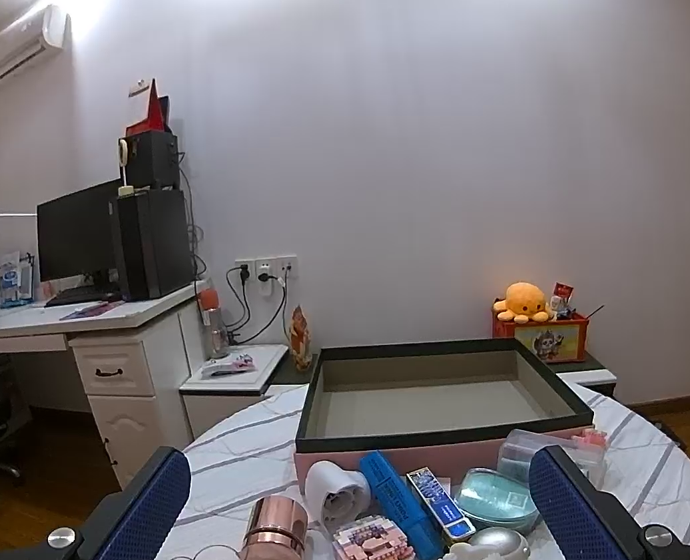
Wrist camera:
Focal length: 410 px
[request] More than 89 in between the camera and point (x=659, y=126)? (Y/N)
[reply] N
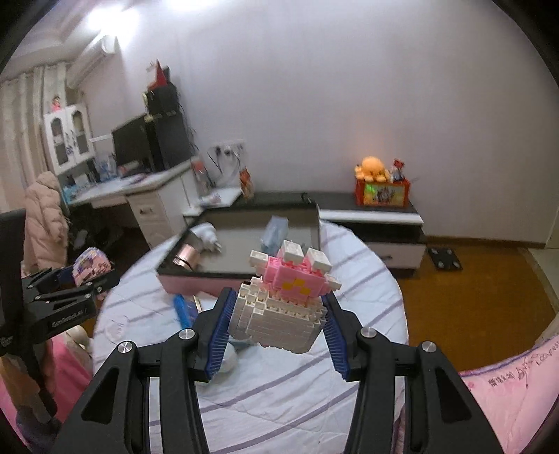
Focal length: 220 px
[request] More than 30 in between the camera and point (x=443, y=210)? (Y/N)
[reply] Y
